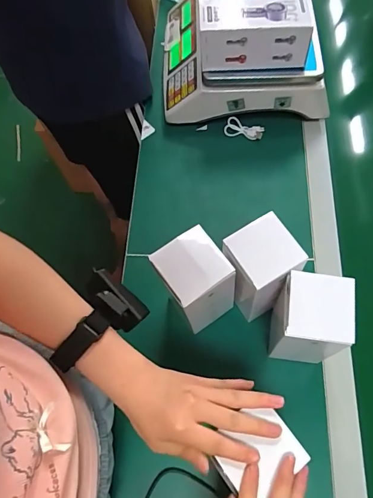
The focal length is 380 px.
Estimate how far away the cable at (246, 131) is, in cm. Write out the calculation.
Opposite edges: (226, 124), (261, 137)
Physical size ≈ 6.9 cm
Size in the image = √((261 − 226)² + (137 − 124)²) = 37 px
Distance = focal length × physical size / size in the image = 380 × 6.9 / 37 = 70.9 cm
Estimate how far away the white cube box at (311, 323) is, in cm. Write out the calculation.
Opposite edges: (311, 272), (311, 363)
Physical size ≈ 11.1 cm
Size in the image = 363 − 272 = 91 px
Distance = focal length × physical size / size in the image = 380 × 11.1 / 91 = 46.4 cm
